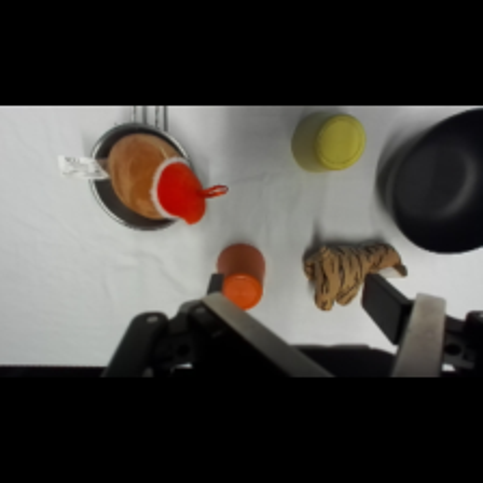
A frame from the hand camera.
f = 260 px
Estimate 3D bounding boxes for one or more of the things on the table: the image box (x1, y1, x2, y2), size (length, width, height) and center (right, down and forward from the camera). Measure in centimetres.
1. yellow-green cup: [291, 114, 367, 172]; [6.4, 5.9, 9.5]; [9.6, -11.6, 31.6] cm
2. orange cup: [218, 244, 265, 310]; [6.4, 5.9, 8.5]; [0.1, 4.0, 37.6] cm
3. tiger striped plush toy: [304, 244, 408, 310]; [13.9, 9.5, 6.3]; [16.6, 4.7, 38.8] cm

